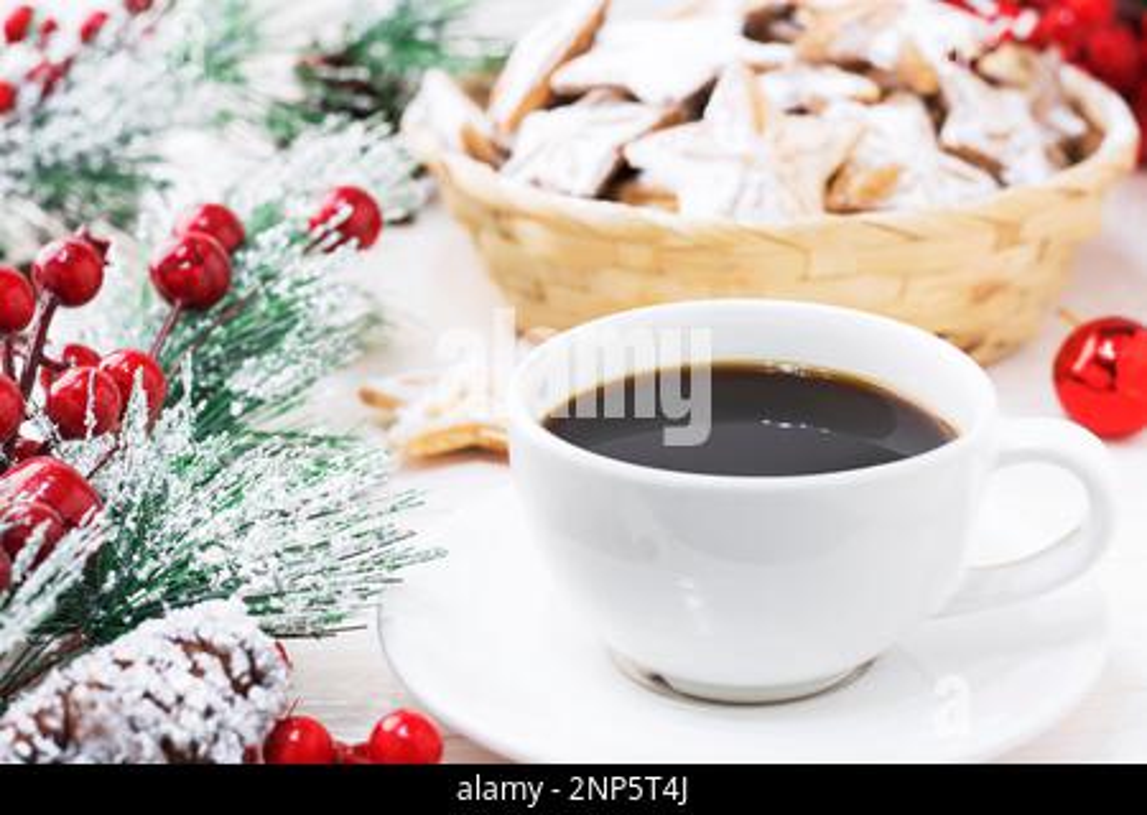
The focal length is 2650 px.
Set the gripper width for the white coffee cup: how wide is it?
A: 0.04 m
B: 0.08 m
=> B
Going by actual dimensions, which is the bigger object here, the white coffee cup or the white saucer?
A: the white saucer
B: the white coffee cup
=> A
Tell me the distance between the camera and the wicker basket.
A: 0.36 m
B: 0.19 m
C: 0.10 m
D: 0.68 m
=> D
Taking depth into account, what's the distance between the white saucer @ (x=605, y=716) and the white coffee cup @ (x=781, y=536)?
A: 0.11 m
B: 0.05 m
=> B
